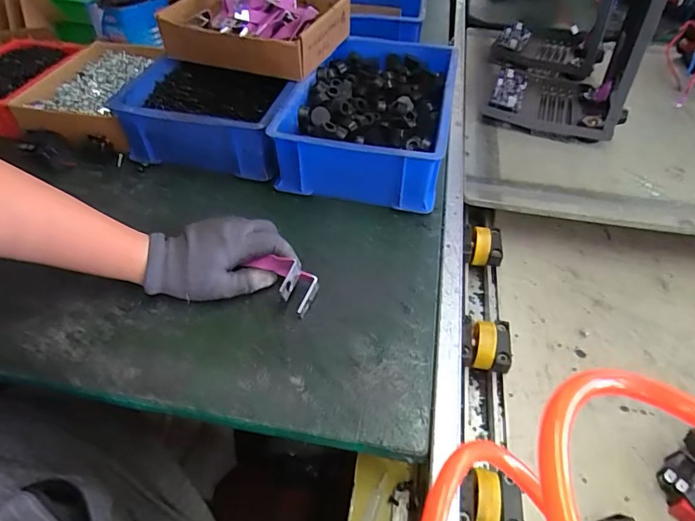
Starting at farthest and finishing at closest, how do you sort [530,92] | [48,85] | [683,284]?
[530,92]
[48,85]
[683,284]

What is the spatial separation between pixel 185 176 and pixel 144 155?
6.4 centimetres

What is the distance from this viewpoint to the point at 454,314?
1.413ft

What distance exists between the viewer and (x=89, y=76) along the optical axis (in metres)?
0.675

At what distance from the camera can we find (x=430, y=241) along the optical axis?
0.496m

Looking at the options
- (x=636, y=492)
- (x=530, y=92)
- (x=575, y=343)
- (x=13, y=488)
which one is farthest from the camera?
(x=530, y=92)

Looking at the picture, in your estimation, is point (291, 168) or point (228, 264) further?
point (291, 168)

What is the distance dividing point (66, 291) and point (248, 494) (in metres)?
0.603

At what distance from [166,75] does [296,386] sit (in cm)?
48.9

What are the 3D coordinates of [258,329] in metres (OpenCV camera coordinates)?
(-0.083, 0.064, 0.416)

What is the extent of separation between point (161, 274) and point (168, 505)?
0.842 feet

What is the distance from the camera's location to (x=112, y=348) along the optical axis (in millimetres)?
398

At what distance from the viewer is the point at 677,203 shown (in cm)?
56.0

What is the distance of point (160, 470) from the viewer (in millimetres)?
491

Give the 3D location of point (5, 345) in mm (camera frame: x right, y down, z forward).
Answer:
(-305, 76, 403)

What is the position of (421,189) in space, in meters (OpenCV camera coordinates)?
(0.083, -0.080, 0.500)

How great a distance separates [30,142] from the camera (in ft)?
1.896

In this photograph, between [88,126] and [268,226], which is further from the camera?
[88,126]

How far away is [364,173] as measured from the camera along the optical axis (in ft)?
1.629

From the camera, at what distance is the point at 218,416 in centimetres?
36.3

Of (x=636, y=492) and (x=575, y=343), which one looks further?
(x=575, y=343)

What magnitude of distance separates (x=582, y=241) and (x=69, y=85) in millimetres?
766

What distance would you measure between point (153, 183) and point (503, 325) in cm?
44.9
